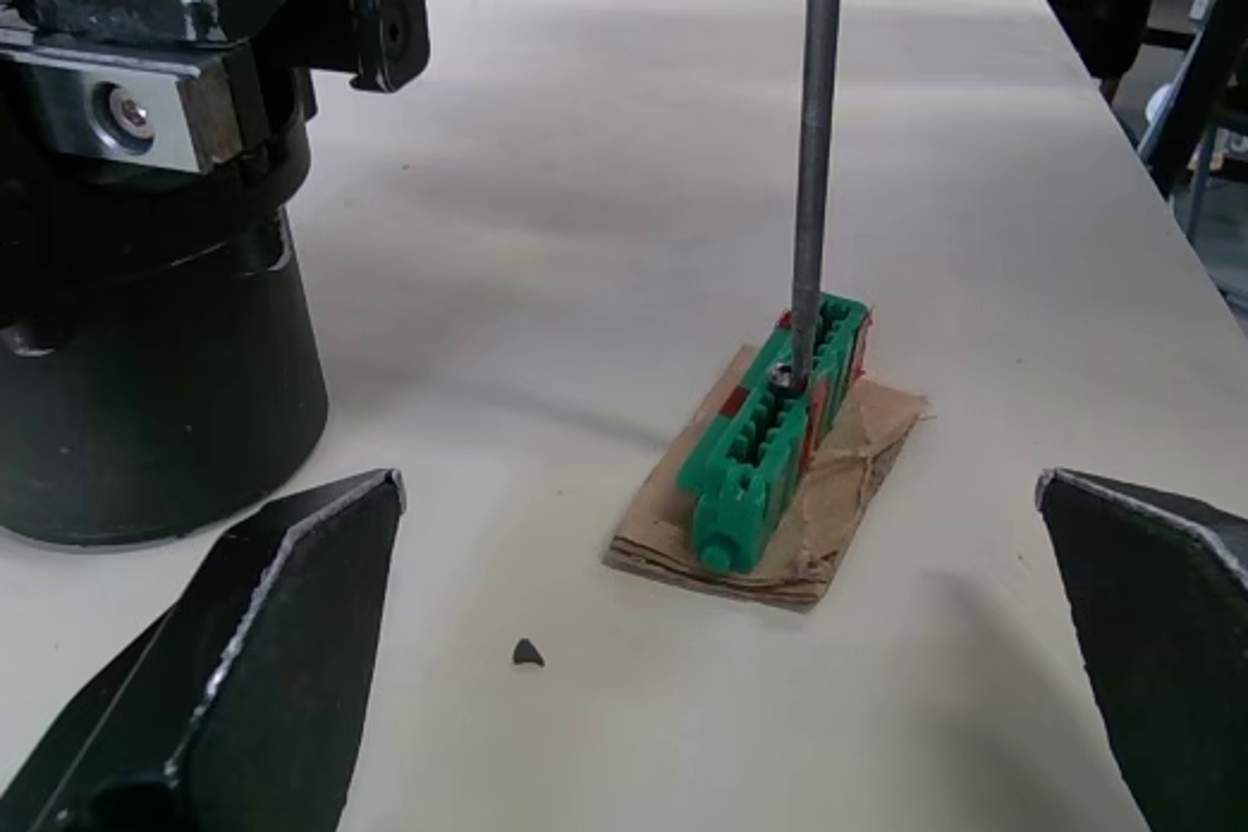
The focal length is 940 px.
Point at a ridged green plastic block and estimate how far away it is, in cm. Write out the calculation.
Position in the image: (742, 469)
Endpoints: (726, 404), (812, 451)
Span in pixels = sqrt((812 - 726)**2 + (451 - 404)**2) = 98 px
Actual span ~ 1.3 cm
Depth = focal length * actual span / span in pixels = 940 * 1.3 / 98 = 12.5 cm
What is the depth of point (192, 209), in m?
0.094
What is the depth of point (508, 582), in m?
0.115
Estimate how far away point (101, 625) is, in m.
0.108
